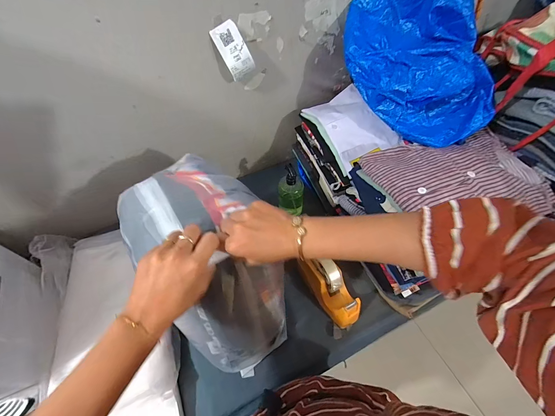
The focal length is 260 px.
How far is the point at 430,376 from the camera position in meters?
1.37

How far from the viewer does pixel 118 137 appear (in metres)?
0.64

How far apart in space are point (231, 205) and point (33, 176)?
0.56 m

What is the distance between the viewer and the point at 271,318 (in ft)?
1.72

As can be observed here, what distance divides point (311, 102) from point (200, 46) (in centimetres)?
35.0

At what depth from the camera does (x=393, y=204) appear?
51.9 cm

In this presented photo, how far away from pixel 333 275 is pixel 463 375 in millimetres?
1185

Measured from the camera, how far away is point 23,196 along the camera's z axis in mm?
650

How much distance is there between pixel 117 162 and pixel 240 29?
44.7 centimetres

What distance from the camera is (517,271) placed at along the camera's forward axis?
8.65 inches

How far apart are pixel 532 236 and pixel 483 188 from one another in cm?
30.2

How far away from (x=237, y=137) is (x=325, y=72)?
12.21 inches

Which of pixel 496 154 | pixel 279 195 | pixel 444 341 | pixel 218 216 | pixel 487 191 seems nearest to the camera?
pixel 218 216

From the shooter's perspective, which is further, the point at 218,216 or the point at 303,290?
the point at 303,290

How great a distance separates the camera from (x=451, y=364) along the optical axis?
1.28 m

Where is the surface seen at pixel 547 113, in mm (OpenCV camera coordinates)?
(579, -202, 566)

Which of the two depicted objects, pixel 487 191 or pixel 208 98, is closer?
pixel 487 191

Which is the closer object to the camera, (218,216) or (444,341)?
(218,216)

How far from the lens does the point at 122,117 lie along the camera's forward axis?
60.5 cm

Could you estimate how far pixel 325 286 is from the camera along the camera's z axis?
24.04 inches

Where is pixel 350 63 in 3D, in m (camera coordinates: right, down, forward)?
(0.166, -0.328, 0.596)

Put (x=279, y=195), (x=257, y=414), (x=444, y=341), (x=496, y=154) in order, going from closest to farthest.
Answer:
(x=257, y=414) → (x=496, y=154) → (x=279, y=195) → (x=444, y=341)

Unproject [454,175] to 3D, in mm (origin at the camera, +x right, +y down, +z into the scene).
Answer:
(329, -61, 491)
